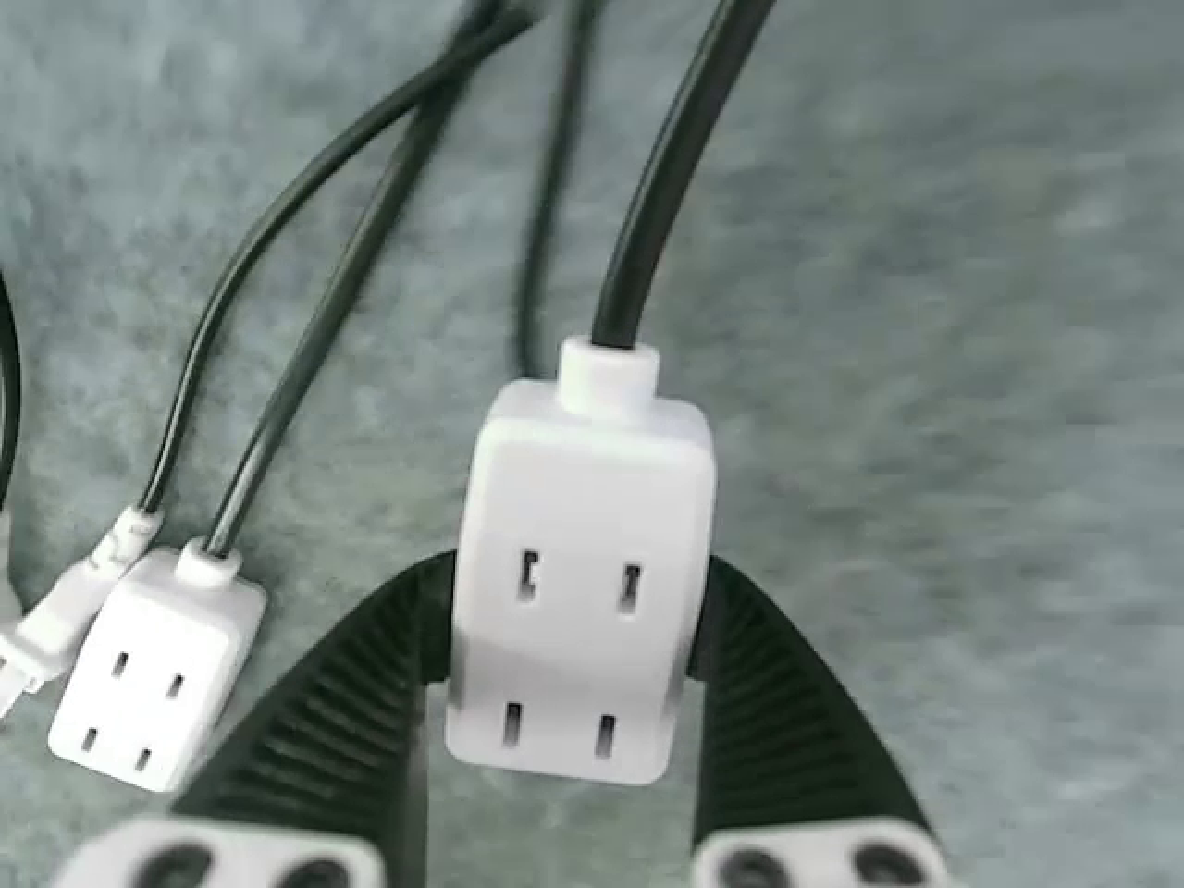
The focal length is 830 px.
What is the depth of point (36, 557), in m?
0.188
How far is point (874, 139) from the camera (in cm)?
15.9
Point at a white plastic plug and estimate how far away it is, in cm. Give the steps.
Position in the image: (589, 507)
Edge pixels: (461, 541), (703, 575)
Apparent size = sqrt((703 - 461)^2 + (575 - 541)^2) = 244 px
True size ≈ 3.4 cm
Depth = focal length * true size / apparent size = 830 * 3.4 / 244 = 11.6 cm
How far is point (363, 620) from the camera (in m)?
0.108
